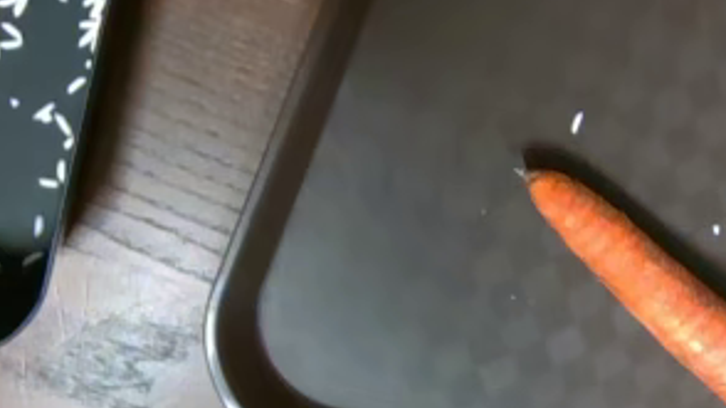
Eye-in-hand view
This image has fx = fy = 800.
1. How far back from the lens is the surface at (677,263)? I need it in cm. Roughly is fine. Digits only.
25
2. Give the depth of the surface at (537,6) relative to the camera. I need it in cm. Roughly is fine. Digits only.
24
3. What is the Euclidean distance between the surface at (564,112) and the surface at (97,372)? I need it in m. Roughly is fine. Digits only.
0.17
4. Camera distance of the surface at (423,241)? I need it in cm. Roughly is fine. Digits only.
26
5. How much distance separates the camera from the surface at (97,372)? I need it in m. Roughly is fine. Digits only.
0.27
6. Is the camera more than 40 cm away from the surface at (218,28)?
No.
